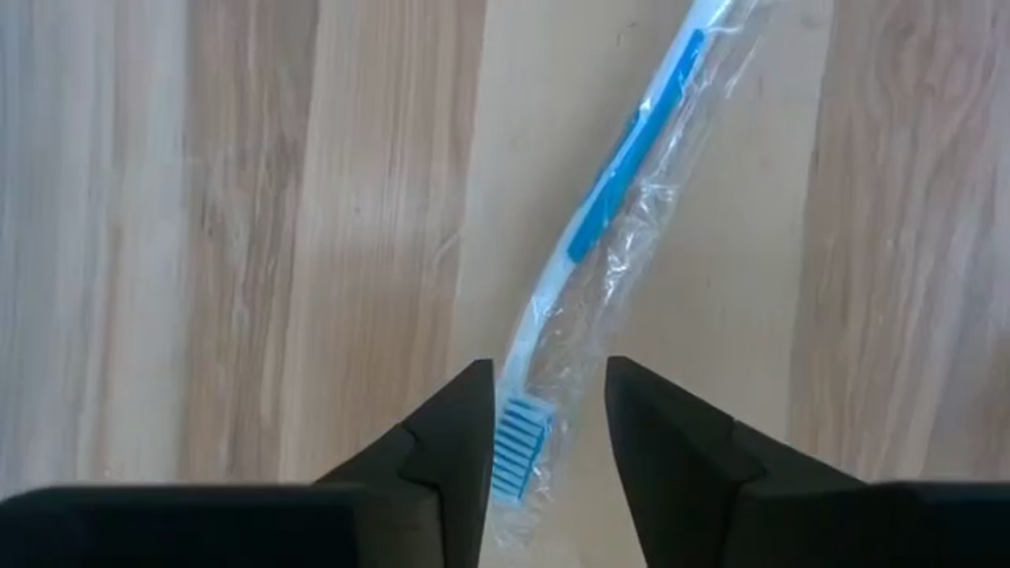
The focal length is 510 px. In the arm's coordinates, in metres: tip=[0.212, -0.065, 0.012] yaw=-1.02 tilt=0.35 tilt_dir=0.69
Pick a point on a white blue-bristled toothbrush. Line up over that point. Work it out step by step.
White blue-bristled toothbrush: pixel (524, 411)
Spot straight below the gripper: (551, 361)
Error right in the image ≈ -0.007 m
Error up in the image ≈ -0.013 m
Image right, in the arm's axes = (cos(yaw), sin(yaw)) = (cos(-1.02), sin(-1.02)) = (0.523, -0.852)
Image up, in the arm's axes = (-sin(yaw), cos(yaw)) = (0.852, 0.523)
Move = error right · image right + error up · image up = -0.007 · (0.523, -0.852) + (-0.013) · (0.852, 0.523) = (-0.015, -0.001) m
Goal = tip + move = (0.212, -0.065) + (-0.015, -0.001) = (0.197, -0.066) m
Distance to move = √((-0.015)² + (-0.001)²) = 0.015 m
Lined up before the move (within 0.02 m)? 0.015 < 0.02, so yes
